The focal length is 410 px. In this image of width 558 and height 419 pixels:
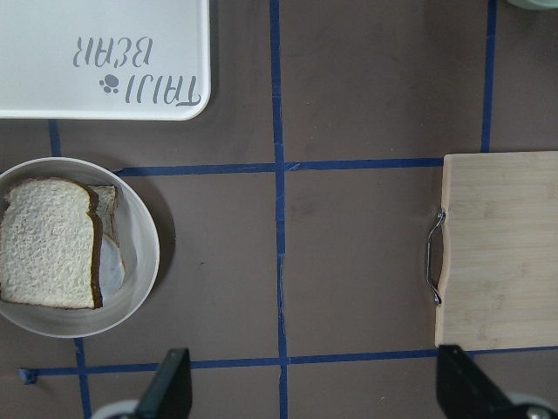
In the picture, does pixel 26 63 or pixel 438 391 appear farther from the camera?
pixel 26 63

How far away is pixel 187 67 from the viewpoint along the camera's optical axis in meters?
0.432

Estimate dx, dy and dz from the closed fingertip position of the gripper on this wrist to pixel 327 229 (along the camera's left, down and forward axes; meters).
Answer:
(-0.042, -0.035, 0.311)

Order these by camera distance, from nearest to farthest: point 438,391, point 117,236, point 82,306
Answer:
point 438,391
point 82,306
point 117,236

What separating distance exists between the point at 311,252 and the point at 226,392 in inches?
8.10

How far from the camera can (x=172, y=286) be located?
0.475m

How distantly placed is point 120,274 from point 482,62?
1.551 feet

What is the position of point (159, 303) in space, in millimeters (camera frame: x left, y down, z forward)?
(143, 110, 478)

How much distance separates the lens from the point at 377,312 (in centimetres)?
49.2

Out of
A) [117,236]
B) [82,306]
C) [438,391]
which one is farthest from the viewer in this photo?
[117,236]

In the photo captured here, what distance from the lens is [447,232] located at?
464 mm

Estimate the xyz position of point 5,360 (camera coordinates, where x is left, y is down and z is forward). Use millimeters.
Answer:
(331, 181, 484)

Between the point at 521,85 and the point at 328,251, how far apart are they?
287mm

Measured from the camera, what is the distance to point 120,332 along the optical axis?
0.483 metres

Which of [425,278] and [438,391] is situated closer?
[438,391]

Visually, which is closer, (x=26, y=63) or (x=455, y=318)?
(x=26, y=63)

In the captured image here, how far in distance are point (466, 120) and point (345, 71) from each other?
0.148 metres

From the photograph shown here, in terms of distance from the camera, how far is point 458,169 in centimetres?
45.1

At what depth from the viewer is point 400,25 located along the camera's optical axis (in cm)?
43.6

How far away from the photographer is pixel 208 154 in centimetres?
45.1

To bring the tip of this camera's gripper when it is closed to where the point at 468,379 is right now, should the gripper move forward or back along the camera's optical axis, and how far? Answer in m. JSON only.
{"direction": "back", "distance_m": 0.040}

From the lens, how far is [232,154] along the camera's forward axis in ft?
1.482

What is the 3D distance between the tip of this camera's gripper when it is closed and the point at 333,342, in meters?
0.357

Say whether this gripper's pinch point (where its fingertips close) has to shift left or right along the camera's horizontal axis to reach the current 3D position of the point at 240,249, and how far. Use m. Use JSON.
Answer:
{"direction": "left", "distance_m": 0.059}

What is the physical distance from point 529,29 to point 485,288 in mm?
295

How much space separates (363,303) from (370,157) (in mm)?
175

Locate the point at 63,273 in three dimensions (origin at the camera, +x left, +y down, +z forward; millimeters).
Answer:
(230, 68, 429)
